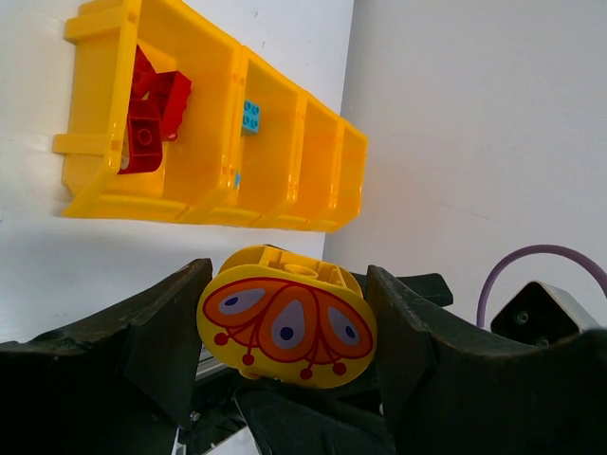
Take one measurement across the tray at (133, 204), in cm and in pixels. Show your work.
True span ≈ 19.0 cm
Edges: (205, 224), (216, 26)
Apparent span = sqrt((216 - 205)^2 + (224 - 26)^2) = 198 px
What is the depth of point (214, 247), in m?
0.469
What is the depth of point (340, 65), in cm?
71.1
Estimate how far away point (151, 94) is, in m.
0.350
